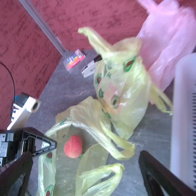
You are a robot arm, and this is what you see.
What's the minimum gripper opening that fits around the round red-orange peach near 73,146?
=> 2.5 in
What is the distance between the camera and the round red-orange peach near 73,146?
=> 14.4 in
